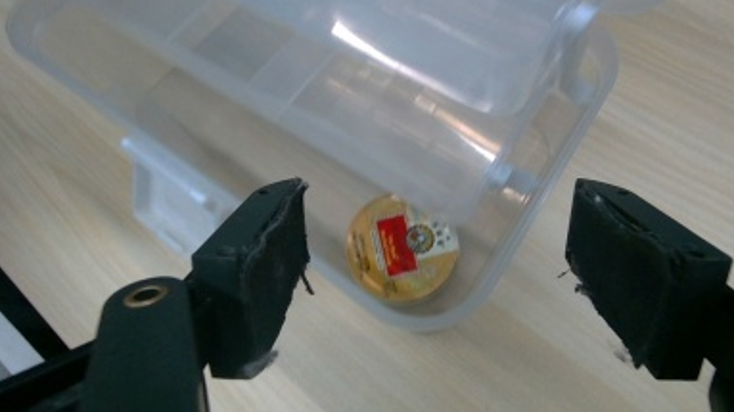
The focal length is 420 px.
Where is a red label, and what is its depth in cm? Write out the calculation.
Pixel: (391, 227)
Endpoints: (390, 219), (404, 273)
Size in pixels = sqrt((404 - 390)^2 + (273 - 219)^2) = 56 px
Real size: about 3.4 cm
Depth = focal length * real size / size in pixels = 420 * 3.4 / 56 = 25.5 cm
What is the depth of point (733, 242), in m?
0.27
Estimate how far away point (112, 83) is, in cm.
34.9
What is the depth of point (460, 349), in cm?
25.1
